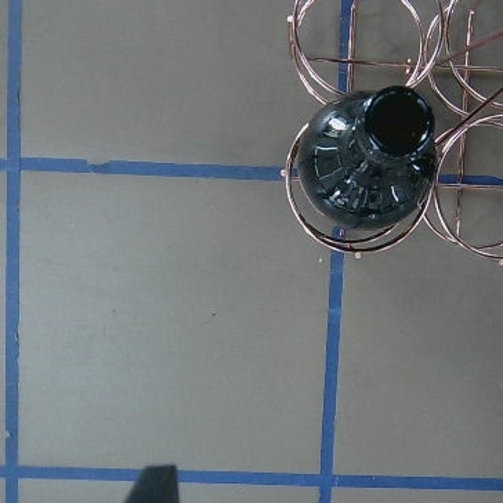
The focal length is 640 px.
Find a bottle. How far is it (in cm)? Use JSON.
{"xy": [366, 149], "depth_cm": 23.5}
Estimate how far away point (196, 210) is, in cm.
48.2
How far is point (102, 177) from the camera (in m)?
0.478
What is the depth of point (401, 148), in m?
0.229
